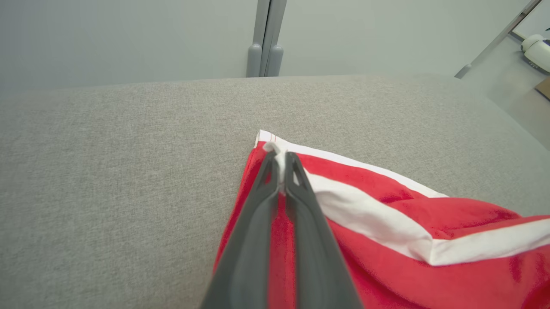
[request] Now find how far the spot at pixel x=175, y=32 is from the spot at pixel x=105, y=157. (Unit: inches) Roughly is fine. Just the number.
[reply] 17
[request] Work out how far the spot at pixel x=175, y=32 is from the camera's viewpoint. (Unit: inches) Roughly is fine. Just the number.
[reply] 20
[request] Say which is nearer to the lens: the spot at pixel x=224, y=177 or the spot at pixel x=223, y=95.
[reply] spot at pixel x=224, y=177
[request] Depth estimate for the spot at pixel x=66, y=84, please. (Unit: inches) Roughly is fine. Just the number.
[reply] 20
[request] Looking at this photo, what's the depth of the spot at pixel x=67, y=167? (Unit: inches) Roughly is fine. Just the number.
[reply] 6
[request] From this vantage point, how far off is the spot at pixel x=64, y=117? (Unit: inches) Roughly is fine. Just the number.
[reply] 8
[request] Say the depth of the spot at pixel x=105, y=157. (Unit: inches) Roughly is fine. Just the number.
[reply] 7
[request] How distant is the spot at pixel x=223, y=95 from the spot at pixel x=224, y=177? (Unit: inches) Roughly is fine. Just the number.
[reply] 5
